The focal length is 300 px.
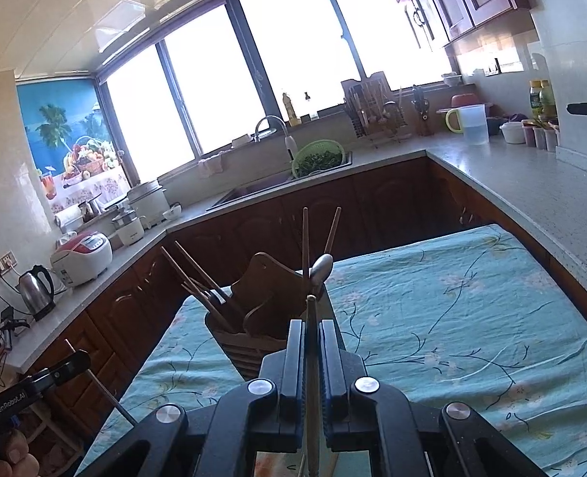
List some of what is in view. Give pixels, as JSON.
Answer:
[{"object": "metal utensil", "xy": [111, 398]}]

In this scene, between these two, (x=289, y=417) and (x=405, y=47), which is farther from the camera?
(x=405, y=47)

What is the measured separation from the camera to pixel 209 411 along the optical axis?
6.8 centimetres

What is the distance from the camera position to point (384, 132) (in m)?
1.514

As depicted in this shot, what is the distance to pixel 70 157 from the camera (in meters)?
1.631

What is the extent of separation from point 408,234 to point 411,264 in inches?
34.65

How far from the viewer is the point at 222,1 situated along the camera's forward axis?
5.139 feet

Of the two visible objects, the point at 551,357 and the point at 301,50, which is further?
the point at 301,50

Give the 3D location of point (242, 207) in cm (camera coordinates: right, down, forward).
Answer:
(-24.6, -15.1, 143.2)

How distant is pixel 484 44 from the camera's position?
3.412 feet

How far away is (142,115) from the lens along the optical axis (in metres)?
2.032

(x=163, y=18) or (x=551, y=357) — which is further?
(x=163, y=18)

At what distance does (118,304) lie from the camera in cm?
112.6

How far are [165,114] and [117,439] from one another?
7.266 feet

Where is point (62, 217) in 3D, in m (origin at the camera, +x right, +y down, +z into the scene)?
(-1.400, -0.142, 1.406)

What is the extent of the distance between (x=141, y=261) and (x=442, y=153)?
56.44 inches

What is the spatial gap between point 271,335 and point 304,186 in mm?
1080

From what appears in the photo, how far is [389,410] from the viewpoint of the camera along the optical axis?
6.3cm
